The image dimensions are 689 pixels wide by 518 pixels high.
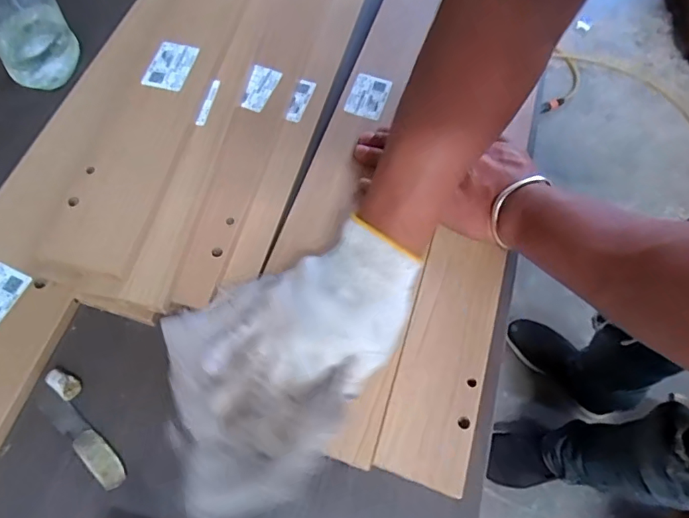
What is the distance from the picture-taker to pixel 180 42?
17.89 inches

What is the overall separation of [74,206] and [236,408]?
21.0 cm

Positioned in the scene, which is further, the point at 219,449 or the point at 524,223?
the point at 524,223

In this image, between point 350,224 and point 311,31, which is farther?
point 311,31

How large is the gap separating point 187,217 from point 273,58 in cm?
21.8

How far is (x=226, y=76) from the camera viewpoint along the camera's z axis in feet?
1.519

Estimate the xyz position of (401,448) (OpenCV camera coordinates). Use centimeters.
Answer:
(4.1, 14.3, 37.9)

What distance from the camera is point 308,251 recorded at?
432 mm

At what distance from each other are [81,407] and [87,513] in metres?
0.076

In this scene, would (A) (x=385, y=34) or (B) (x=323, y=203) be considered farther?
(A) (x=385, y=34)

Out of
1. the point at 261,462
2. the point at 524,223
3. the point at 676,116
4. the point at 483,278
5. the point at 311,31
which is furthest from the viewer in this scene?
the point at 676,116

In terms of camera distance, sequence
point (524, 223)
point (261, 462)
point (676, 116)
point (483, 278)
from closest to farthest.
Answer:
1. point (261, 462)
2. point (524, 223)
3. point (483, 278)
4. point (676, 116)

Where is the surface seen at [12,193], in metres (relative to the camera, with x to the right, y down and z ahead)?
(-0.295, -0.058, 0.392)

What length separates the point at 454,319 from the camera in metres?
0.421

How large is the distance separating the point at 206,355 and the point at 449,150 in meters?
0.242

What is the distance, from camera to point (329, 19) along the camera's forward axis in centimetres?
55.2

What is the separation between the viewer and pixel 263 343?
36.8 centimetres

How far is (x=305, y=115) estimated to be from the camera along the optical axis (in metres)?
0.496

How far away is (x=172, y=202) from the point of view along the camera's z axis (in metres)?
0.400

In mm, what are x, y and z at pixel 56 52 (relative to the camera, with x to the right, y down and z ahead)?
(-314, -224, 473)

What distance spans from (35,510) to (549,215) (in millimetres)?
453

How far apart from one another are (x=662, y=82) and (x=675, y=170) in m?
0.322

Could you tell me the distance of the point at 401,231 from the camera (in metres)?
0.353
